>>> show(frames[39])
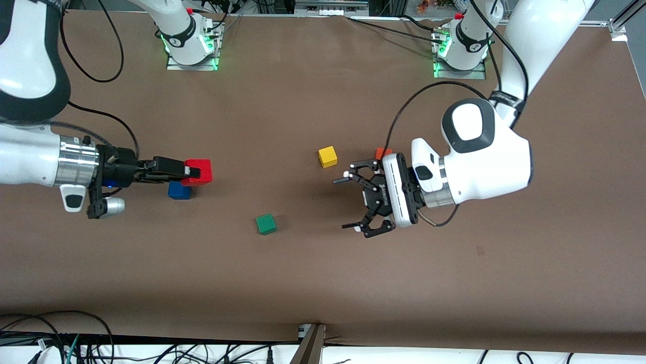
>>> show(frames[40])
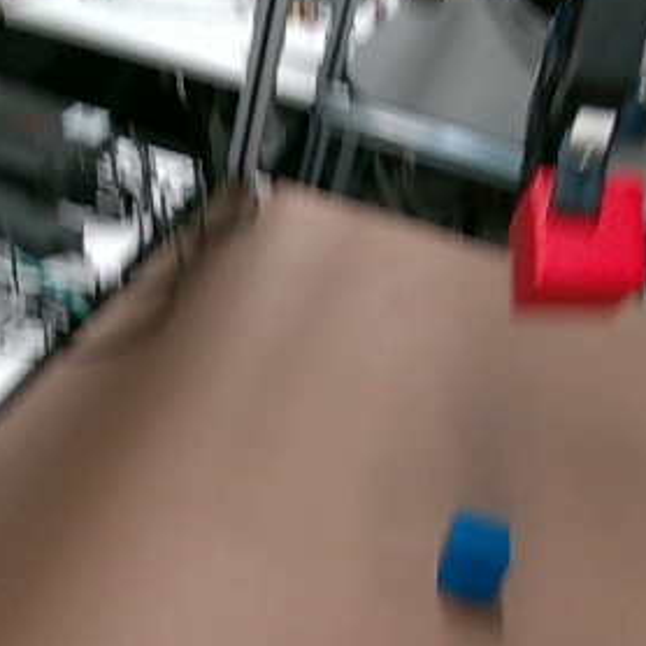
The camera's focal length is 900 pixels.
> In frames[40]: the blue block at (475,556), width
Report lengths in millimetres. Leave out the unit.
54
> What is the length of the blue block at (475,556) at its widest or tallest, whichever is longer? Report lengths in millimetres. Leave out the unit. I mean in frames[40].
76
